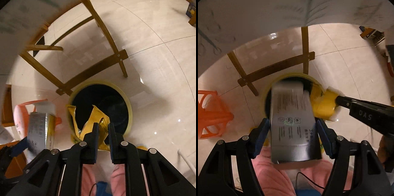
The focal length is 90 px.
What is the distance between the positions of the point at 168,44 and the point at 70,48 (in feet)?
2.581

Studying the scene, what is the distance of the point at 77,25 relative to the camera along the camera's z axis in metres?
0.570

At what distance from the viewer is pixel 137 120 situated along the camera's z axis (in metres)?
0.484

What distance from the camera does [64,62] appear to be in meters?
0.721

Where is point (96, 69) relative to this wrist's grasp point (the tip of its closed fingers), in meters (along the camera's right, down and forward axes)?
(-0.018, -0.182, 0.312)

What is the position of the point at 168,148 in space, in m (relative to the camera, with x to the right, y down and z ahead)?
(0.438, 0.312, 0.387)

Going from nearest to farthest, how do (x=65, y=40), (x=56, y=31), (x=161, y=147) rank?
(x=161, y=147) → (x=65, y=40) → (x=56, y=31)

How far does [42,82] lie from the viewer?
0.815 meters

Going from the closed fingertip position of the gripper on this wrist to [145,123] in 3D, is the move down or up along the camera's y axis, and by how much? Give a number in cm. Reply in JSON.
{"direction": "down", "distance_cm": 10.0}

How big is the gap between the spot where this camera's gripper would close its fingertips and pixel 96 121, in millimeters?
15

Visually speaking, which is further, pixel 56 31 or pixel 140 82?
pixel 56 31

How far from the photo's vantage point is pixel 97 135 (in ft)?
0.297

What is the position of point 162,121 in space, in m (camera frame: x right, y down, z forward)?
(0.368, 0.133, 0.428)

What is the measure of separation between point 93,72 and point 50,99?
52.3cm

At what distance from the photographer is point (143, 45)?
487 mm

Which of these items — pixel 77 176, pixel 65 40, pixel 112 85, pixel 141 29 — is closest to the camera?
pixel 77 176

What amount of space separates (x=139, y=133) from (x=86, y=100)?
0.357m

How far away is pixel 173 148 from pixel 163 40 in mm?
726

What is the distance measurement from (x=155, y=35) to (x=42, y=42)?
4.350 feet

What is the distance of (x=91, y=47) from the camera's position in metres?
0.638

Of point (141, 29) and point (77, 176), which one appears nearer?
point (77, 176)

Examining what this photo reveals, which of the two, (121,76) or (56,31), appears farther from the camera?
(56,31)

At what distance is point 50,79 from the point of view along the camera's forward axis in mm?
432

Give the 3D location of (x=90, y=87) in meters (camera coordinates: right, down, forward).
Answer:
(-0.029, -0.042, 0.361)

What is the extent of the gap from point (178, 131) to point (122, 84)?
46.9 cm

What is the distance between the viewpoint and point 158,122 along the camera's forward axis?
436 millimetres

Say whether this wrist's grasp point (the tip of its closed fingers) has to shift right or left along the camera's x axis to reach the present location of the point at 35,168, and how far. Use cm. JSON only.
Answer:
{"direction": "left", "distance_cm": 5.4}
